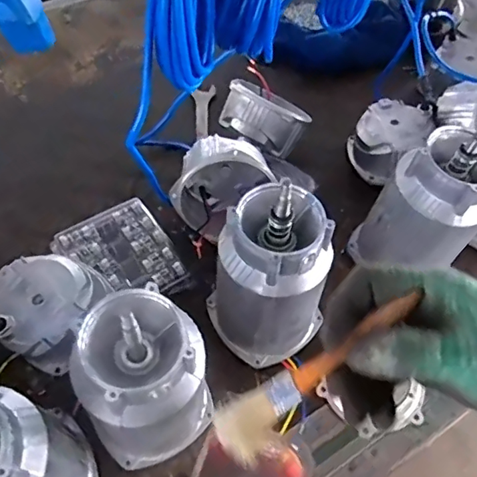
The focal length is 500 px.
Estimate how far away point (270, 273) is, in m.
0.495
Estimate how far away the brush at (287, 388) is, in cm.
30.5
